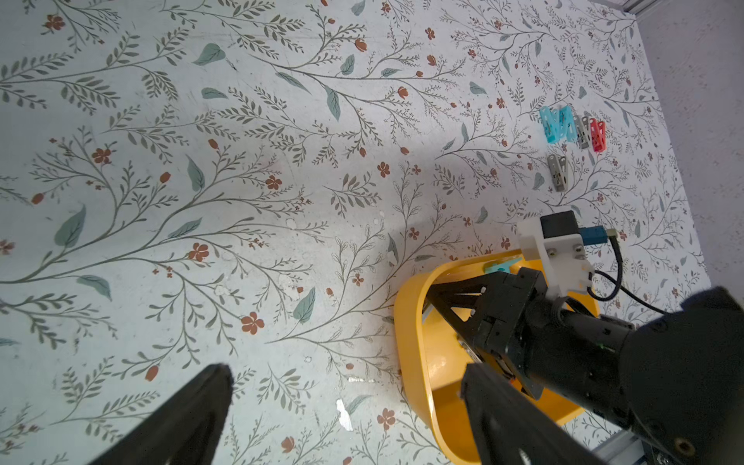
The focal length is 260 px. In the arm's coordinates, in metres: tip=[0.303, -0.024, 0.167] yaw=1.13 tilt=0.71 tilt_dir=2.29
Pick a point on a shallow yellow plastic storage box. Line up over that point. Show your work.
Shallow yellow plastic storage box: at (435, 359)
Going straight down, the gripper lands at: (301, 315)
Error right in the image ≈ 0.149 m
Error up in the image ≈ -0.051 m
Image right, in the arm's axes = (cos(yaw), sin(yaw)) = (cos(1.13), sin(1.13)) = (0.427, 0.904)
Image up, in the arm's axes = (-sin(yaw), cos(yaw)) = (-0.904, 0.427)
Move = error right × image right + error up × image up = 0.149 × (0.427, 0.904) + (-0.051) × (-0.904, 0.427) = (0.110, 0.113) m
New position = tip + move = (0.303, -0.024) + (0.110, 0.113) = (0.413, 0.089) m
Distance to move = √(0.110² + 0.113²) = 0.158 m
Lined up already (within 0.02 m)? 0.158 ≥ 0.02, so no
